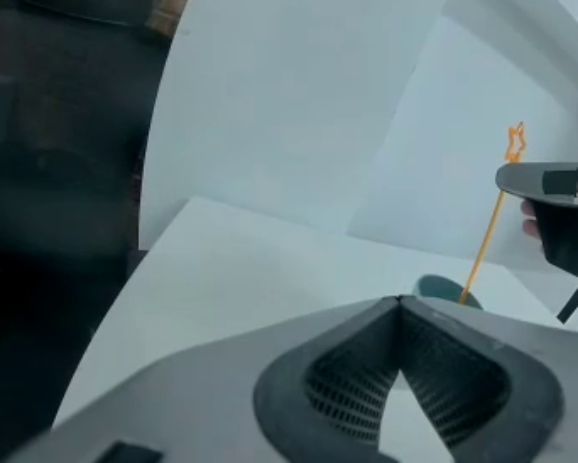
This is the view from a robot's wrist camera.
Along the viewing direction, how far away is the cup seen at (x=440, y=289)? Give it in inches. 9.3
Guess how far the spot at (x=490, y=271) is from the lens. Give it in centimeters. 53.0
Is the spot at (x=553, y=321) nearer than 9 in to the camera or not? nope
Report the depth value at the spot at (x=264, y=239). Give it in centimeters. 43.6
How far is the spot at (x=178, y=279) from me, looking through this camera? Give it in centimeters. 31.9
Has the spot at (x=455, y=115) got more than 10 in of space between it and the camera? yep
